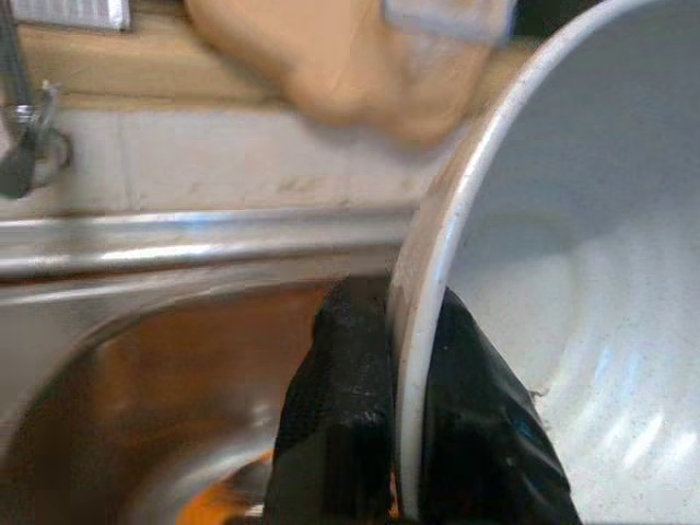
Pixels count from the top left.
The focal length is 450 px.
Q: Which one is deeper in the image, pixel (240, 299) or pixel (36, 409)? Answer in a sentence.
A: In this photo, of pixel (36, 409) and pixel (240, 299), the more distant one is pixel (240, 299).
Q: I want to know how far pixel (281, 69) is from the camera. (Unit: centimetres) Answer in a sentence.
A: Pixel (281, 69) appears at a camera distance of 34.4 cm.
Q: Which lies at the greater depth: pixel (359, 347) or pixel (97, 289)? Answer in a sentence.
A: Between pixel (359, 347) and pixel (97, 289), the object deeper in the scene is pixel (97, 289).
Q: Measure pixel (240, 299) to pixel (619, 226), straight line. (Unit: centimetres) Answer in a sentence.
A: From pixel (240, 299) to pixel (619, 226) it is 25.3 cm.
